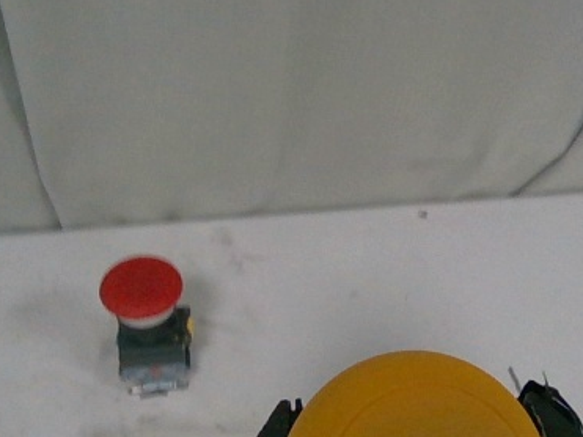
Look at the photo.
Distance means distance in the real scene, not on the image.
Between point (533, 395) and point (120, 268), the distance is 24.4 cm.
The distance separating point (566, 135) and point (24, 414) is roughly 37.0 cm.
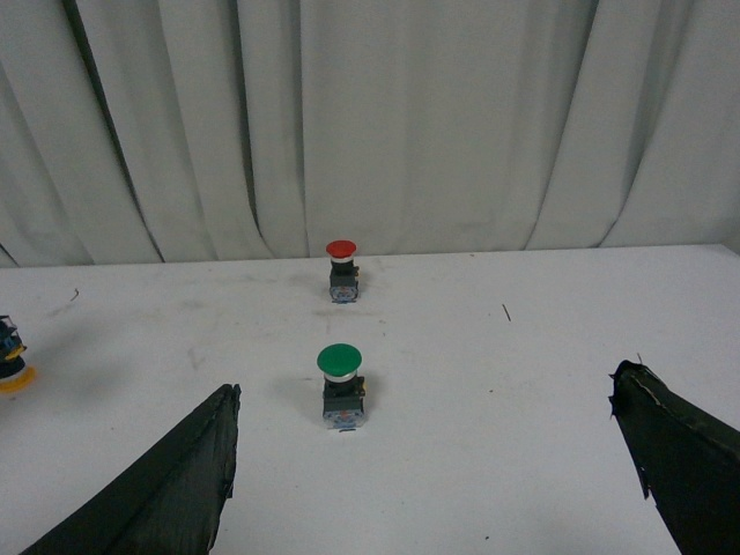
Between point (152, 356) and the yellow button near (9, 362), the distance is 13.3 cm.
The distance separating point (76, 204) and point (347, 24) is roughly 44.7 cm.
